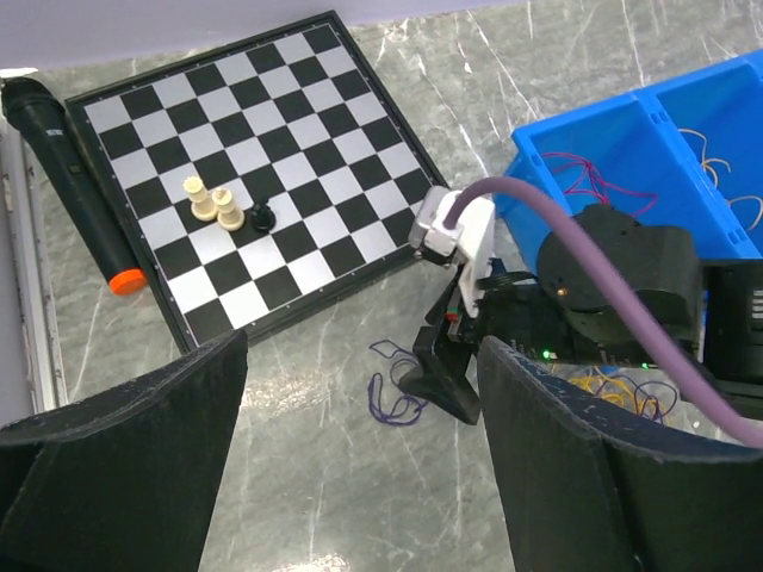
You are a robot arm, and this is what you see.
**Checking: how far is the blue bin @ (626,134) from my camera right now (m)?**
About 0.485 m.

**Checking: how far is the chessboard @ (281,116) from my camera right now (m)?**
About 0.505 m.

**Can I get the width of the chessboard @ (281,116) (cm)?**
Just about 31.5 cm.

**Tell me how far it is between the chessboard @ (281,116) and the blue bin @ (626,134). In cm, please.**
Roughly 36.7 cm in a straight line.

